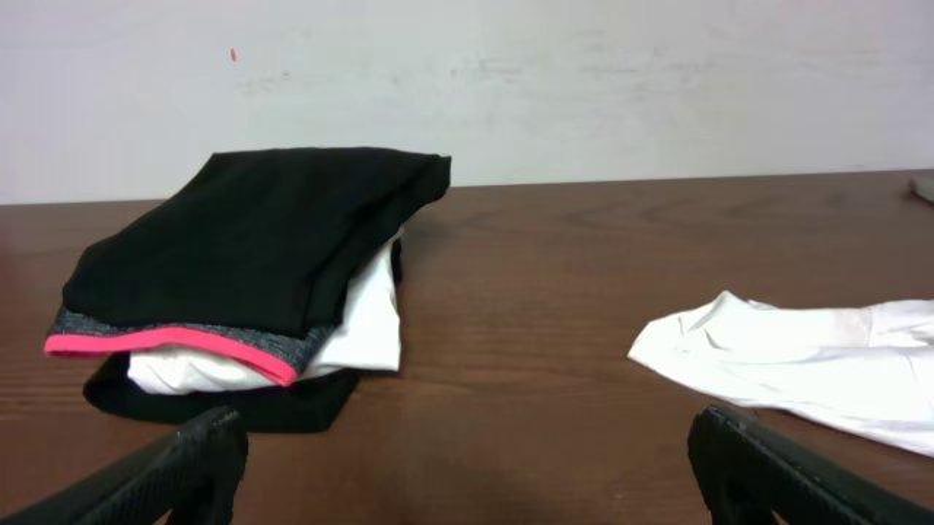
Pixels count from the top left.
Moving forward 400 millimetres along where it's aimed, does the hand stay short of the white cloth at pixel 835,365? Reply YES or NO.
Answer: NO
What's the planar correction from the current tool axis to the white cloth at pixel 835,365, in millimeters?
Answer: The gripper should go 244 millimetres right and 127 millimetres down.
